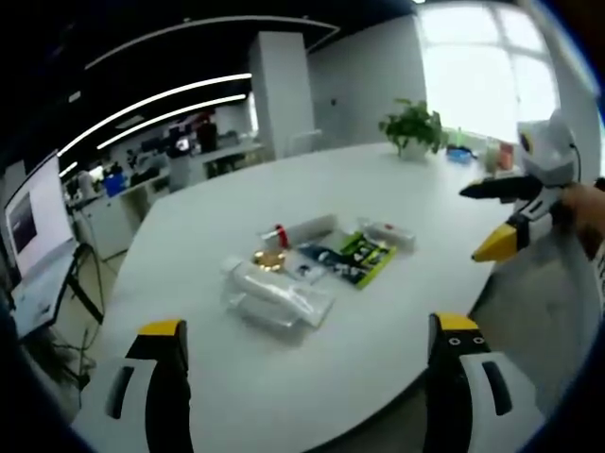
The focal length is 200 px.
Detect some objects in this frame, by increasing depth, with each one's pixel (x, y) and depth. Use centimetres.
1. clear plastic packet: [274, 298], 25.7 cm
2. clear plastic packet: [404, 240], 32.5 cm
3. clear plastic packet: [297, 266], 33.5 cm
4. gold round object: [267, 260], 35.8 cm
5. green potted plant: [415, 130], 81.5 cm

